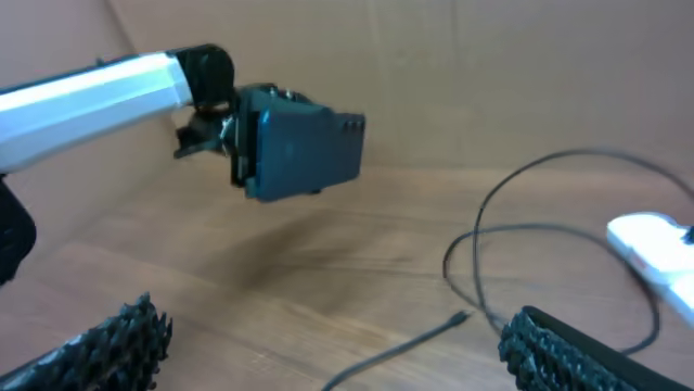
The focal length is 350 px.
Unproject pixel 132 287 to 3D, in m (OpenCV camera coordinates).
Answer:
(-0.393, 0.173, 0.650)

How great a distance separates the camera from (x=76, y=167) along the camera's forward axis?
896mm

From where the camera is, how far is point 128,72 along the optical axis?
340 mm

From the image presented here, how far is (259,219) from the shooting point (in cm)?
71.8

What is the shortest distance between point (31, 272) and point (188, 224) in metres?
0.381

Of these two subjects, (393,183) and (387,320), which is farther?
(393,183)

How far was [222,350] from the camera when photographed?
18.96 inches

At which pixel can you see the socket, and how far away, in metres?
[651,241], 0.379 metres

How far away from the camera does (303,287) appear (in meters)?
0.538

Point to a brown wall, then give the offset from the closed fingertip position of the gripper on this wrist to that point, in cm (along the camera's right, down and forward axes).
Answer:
[435, 65], offset (15.5, -25.2, 50.0)

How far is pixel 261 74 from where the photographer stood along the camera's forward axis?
2.572 feet

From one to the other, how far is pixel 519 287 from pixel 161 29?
94.1 cm

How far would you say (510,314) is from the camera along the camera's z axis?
41.4 centimetres

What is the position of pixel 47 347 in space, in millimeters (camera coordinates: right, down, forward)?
(-493, 254, 580)

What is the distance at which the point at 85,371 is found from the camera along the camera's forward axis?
6.5 cm

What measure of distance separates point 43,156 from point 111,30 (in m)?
0.835

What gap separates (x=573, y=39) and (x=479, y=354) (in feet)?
1.438

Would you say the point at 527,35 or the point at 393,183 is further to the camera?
the point at 393,183

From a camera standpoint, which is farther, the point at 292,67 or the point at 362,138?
the point at 292,67
